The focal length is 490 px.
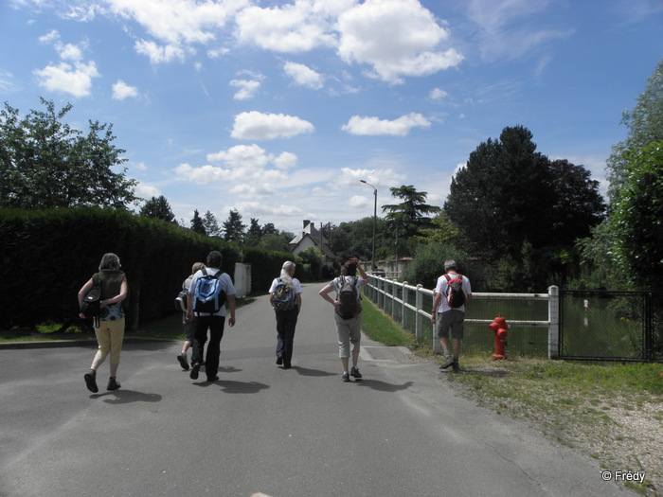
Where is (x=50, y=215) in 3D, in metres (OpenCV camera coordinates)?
(-6.16, -0.73, 10.83)

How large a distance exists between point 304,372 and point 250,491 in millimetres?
4015

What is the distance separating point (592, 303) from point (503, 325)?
1595mm

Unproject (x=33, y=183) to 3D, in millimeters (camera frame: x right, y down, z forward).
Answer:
(-10106, -2217, 16734)

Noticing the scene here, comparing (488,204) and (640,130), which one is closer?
(640,130)

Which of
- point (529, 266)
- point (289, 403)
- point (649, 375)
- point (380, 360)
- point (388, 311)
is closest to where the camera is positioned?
point (289, 403)

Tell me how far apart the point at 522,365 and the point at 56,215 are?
990cm

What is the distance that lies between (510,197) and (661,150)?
35845 millimetres

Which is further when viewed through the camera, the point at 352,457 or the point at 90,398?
the point at 90,398

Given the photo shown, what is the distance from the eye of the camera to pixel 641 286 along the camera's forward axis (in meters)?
9.12

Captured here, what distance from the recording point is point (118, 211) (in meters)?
11.4

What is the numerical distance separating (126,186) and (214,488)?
60.9ft

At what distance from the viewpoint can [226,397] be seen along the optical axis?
600 cm

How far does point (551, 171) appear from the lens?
4381 cm

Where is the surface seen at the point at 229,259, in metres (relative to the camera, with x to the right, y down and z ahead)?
(-4.85, 0.54, 23.50)

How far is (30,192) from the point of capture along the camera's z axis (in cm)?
1680

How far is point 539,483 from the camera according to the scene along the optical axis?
3.70 metres

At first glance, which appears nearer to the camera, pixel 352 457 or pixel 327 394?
pixel 352 457

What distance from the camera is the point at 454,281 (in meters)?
7.51

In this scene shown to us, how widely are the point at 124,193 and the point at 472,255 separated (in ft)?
108

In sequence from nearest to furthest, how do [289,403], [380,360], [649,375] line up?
[289,403] → [649,375] → [380,360]

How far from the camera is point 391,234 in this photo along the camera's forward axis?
74.1m

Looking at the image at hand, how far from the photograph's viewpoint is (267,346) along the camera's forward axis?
393 inches
